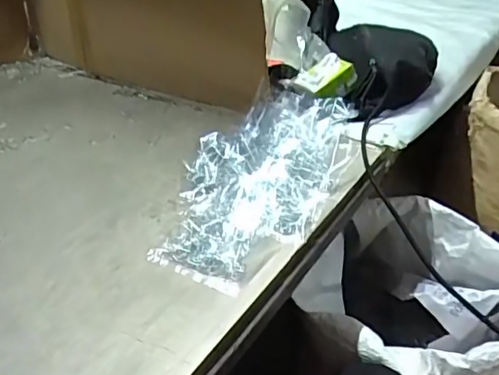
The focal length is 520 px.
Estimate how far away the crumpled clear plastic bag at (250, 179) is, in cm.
57.2
